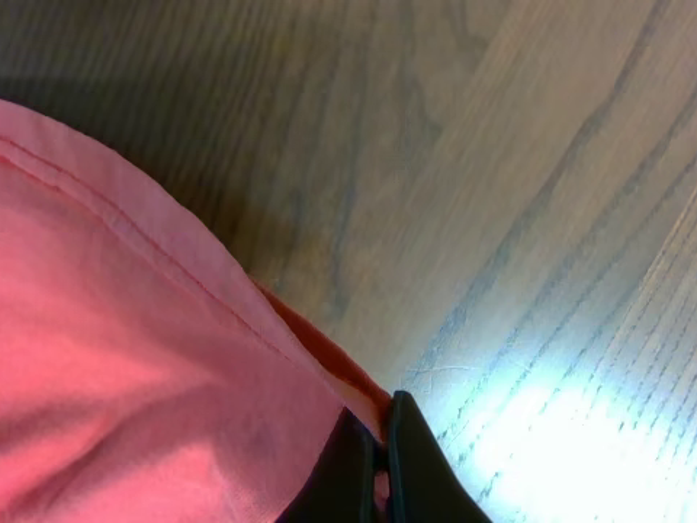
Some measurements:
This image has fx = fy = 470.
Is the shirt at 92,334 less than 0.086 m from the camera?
no
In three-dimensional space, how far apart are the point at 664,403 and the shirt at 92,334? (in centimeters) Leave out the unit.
21.3
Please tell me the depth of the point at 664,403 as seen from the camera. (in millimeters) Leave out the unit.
179
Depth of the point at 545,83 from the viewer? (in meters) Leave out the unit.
0.172
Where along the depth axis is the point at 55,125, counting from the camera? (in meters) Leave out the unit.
0.158
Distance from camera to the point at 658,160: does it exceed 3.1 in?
yes
